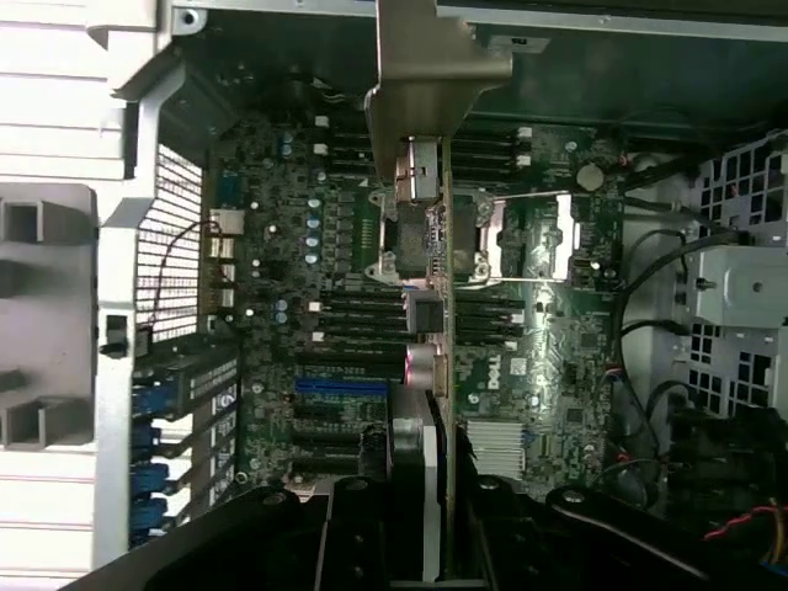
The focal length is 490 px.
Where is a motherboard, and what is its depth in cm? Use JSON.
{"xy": [326, 261], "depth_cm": 36.6}
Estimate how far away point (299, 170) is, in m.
0.36
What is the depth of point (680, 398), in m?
0.37
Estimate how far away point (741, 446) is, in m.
0.30
